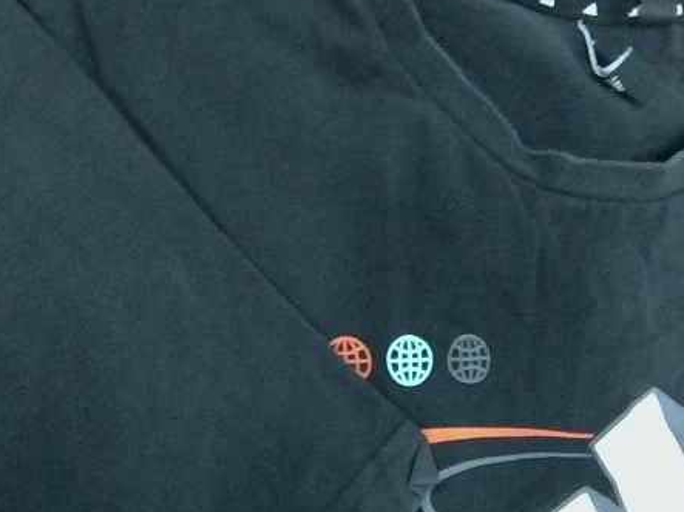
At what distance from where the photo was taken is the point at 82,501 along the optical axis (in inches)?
8.11

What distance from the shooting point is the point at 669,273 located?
286 mm

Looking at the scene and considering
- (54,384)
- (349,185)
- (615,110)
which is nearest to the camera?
(54,384)

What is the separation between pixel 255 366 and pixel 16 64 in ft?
0.402

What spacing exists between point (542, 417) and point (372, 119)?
125 mm

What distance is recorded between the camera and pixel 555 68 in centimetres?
28.2

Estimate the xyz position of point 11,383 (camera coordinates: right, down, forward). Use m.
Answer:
(-0.093, 0.036, 0.203)

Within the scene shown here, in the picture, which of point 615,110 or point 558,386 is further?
point 615,110

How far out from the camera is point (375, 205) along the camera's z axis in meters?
0.254

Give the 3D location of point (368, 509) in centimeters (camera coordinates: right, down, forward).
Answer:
(0.8, 8.2, 22.8)

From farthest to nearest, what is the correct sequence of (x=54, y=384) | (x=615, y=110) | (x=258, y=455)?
(x=615, y=110), (x=258, y=455), (x=54, y=384)

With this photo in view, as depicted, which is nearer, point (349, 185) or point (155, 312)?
point (155, 312)

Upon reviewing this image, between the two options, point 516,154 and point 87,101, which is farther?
point 516,154

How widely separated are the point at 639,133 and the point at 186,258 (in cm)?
18.7

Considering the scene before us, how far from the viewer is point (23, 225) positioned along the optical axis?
8.64 inches

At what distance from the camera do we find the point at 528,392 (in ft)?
0.853

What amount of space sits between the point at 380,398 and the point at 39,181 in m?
0.128

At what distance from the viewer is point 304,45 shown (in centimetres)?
25.4

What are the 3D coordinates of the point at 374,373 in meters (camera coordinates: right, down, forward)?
(0.011, 0.040, 0.242)

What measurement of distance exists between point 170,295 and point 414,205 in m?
0.091

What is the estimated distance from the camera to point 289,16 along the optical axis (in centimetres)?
25.4

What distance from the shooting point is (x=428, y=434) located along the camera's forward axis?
24.5cm
